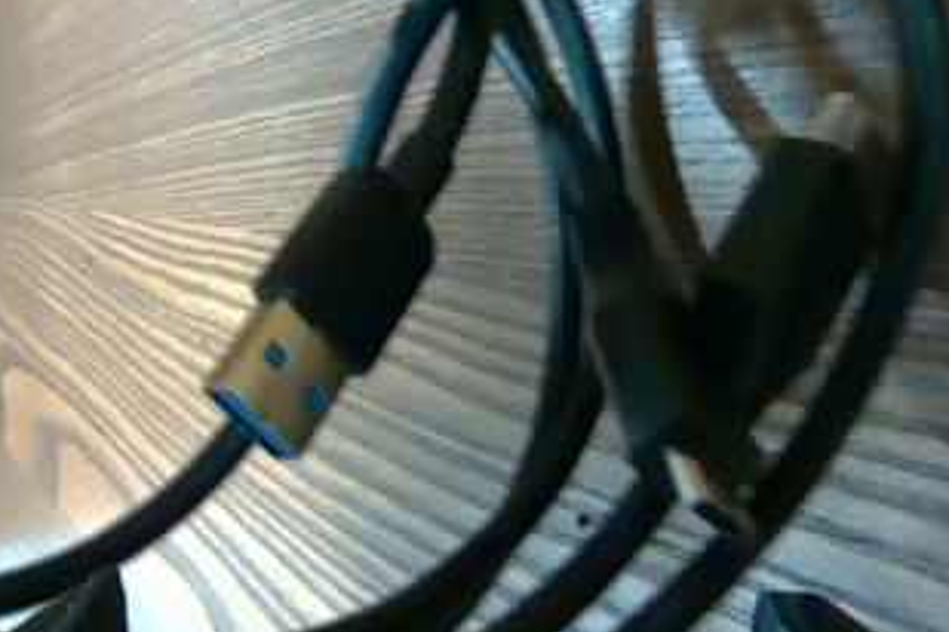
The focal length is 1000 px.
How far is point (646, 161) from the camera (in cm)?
15.9
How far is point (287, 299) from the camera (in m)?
0.12
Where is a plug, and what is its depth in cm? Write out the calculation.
Pixel: (348, 271)
Edge pixels: (238, 424), (409, 196)
Apparent size = √((409 - 238)² + (424 - 196)²) = 285 px
Real size ≈ 3.6 cm
Distance = focal length · real size / apparent size = 1000 · 3.6 / 285 = 12.6 cm
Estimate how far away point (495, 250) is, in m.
0.19
